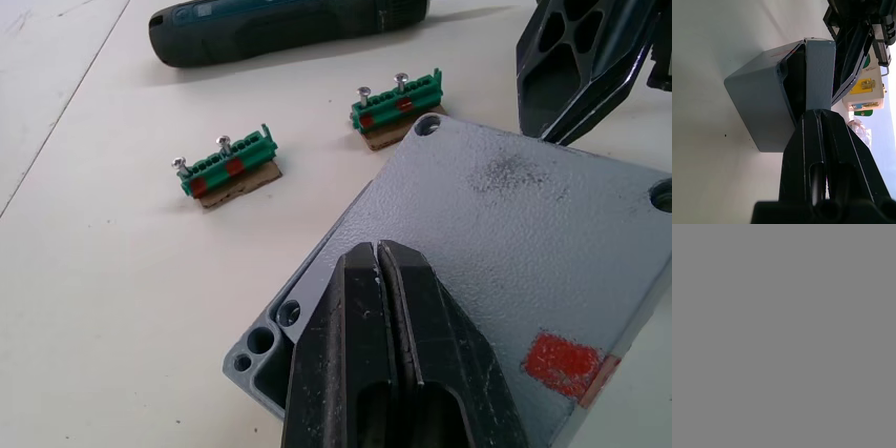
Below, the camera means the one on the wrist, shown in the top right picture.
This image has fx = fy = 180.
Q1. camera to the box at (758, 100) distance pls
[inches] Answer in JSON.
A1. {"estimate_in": 4.6}

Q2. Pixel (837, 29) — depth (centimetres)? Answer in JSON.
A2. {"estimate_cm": 15.5}

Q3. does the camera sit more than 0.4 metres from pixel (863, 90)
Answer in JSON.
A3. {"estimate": true}

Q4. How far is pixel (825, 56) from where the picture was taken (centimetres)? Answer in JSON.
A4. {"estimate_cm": 9.5}

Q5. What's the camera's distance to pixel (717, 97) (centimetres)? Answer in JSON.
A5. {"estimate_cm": 12.6}

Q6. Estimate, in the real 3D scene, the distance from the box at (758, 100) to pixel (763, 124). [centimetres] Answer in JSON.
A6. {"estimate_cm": 1.9}

